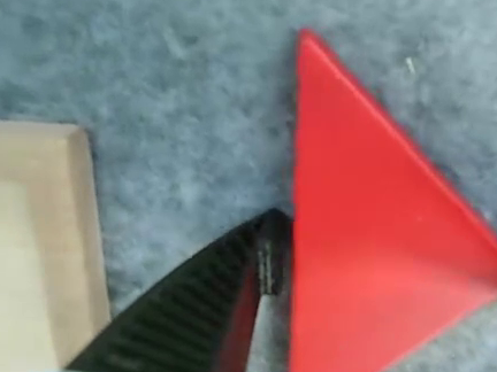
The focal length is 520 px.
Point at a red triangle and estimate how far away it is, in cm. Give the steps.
Location: (398, 261)
Endpoints: (296, 218), (483, 222)
Span in the image = sqrt((483 - 296)^2 + (222 - 218)^2) = 187 px
True span ≈ 3.9 cm
Depth = focal length * true span / span in the image = 520 * 3.9 / 187 = 10.8 cm
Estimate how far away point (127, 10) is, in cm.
10.3
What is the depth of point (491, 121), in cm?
10.7
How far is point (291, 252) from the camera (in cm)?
11.8
